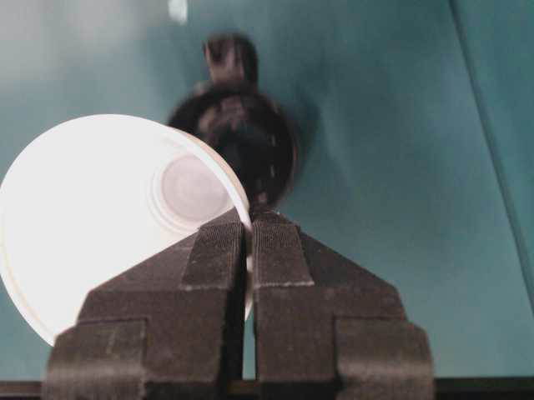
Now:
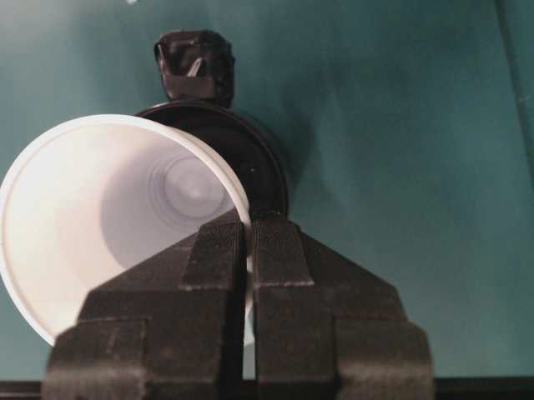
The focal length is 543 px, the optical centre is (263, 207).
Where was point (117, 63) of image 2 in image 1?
[171, 65]
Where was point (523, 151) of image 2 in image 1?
[478, 116]
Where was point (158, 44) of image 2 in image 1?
[205, 44]
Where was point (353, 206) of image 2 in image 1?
[351, 164]
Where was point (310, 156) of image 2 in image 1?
[317, 127]
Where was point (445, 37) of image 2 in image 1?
[414, 33]
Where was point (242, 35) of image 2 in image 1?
[263, 40]
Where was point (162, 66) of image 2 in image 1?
[208, 60]
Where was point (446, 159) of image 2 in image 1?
[420, 125]
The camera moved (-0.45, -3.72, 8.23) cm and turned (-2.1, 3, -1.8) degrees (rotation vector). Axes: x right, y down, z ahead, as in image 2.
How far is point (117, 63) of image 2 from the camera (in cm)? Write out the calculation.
In image 1: (171, 65)
Lens distortion: small
Without the rotation = (171, 65) rotated by (2.1, -3, 1.8) degrees = (145, 39)
Parallax in x = 145 − 117 = 28 px
Pixels from centre = 145 − 263 = -118 px
Depth = (focal length × move right − pixels from centre × move ahead) / parallax = (543 × (-0.45) − (-118) × 8.23) / 28 = (-244.35 − (-971.14)) / 28 = 726.79 / 28 = 26.0 cm
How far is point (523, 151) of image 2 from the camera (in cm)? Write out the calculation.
In image 1: (478, 116)
Lens distortion: small
Without the rotation = (478, 116) rotated by (2.1, -3, 1.8) degrees = (450, 104)
Parallax in x = 450 − 523 = -73 px
Pixels from centre = 450 − 263 = 187 px
Depth = (focal length × move right − pixels from centre × move ahead) / parallax = (543 × (-0.45) − 187 × 8.23) / (-73) = (-244.35 − 1539.01) / (-73) = -1783.36 / (-73) = 24.4 cm
